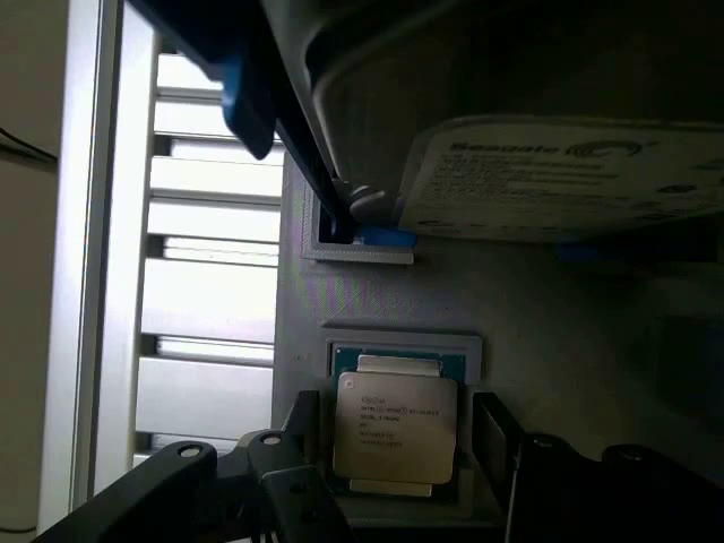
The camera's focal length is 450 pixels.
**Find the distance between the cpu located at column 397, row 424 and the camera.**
15.0cm.

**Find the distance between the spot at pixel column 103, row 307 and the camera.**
17.5cm.

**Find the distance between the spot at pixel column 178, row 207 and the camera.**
17.3cm.

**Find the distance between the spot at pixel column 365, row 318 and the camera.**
16.4cm.

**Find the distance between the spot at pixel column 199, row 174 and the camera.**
17.3cm.

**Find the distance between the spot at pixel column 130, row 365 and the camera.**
17.3cm.

